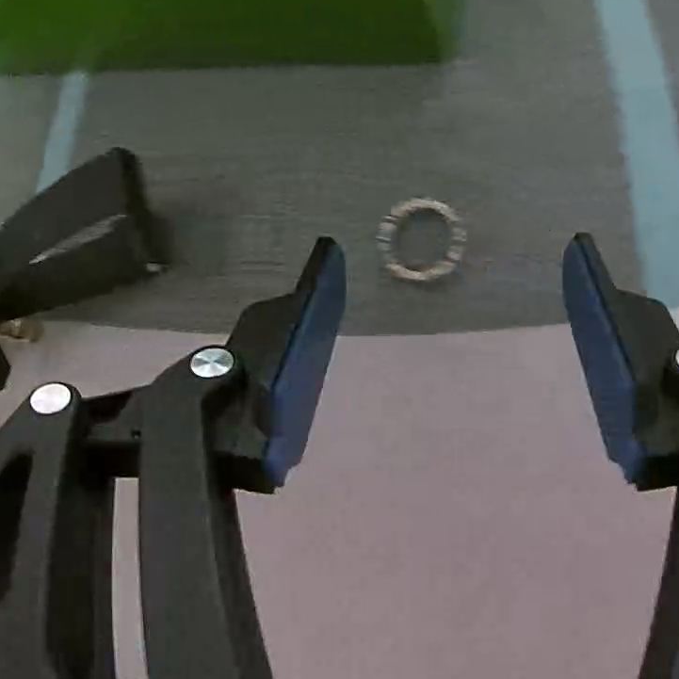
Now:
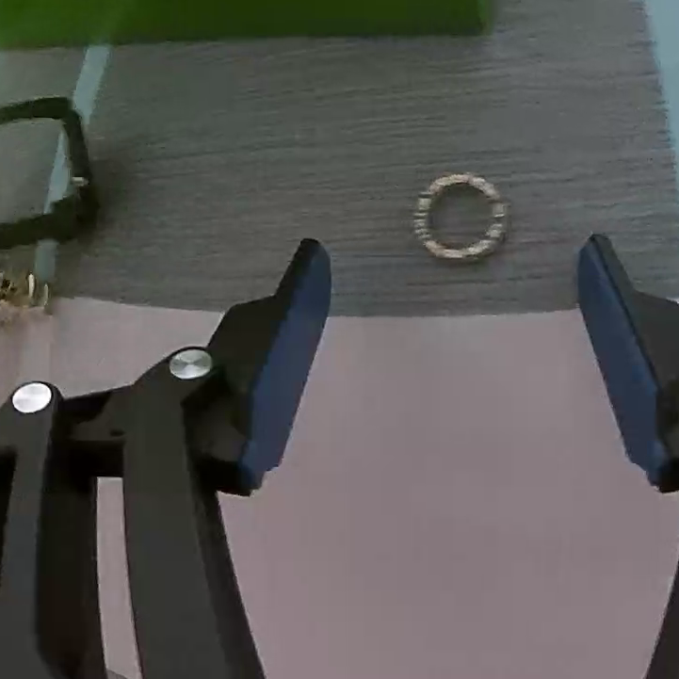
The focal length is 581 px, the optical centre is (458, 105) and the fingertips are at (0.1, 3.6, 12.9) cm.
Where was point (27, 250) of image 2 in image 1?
[14, 274]
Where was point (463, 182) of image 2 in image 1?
[426, 206]
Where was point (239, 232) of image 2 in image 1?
[214, 257]
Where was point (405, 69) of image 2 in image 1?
[369, 97]
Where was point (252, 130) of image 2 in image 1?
[226, 157]
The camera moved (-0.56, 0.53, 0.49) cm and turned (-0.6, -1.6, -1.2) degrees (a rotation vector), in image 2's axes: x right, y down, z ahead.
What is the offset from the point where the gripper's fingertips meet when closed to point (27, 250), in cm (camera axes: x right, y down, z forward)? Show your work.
Same point in image 1: (14, 274)
Lens distortion: too large to triangulate
Estimated depth ≈ 16.2 cm
Right of the camera ≈ -15.5 cm
Down from the camera ≈ 5.2 cm
Offset = (right, down, depth) − fingertips = (-15.5, 5.2, 16.2) − (0.1, 3.6, 12.9) = (-15.6, 1.6, 3.3) cm
Between the fingers? no
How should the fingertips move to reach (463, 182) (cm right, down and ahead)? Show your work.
Same point in image 1: (426, 206)
Lens distortion: small
Without the rotation = (426, 206) rotated by (0.6, 1.6, 1.2) degrees = (440, 199)
Parallax in x = 440 − 463 = -23 px
Pixels from centre = 440 − 458 = -18 px
Depth = (focal length × move right − pixels from centre × move ahead) / parallax = (581 × (-0.56) − (-18) × 0.49) / (-23) = (-325.36 − (-8.82)) / (-23) = -316.54 / (-23) = 13.8 cm
Right of the camera = (x − centre x) × depth / focal length = (463 − 458) × 13.8 / 581 = 0.1 cm
Down from the camera = (y − centre y) × depth / focal length = (182 − 105) × 13.8 / 581 = 1.8 cm
Offset = (right, down, depth) − fingertips = (0.1, 1.8, 13.8) − (0.1, 3.6, 12.9) = (0.0, -1.8, 0.9) cm
Between the fingers? maybe
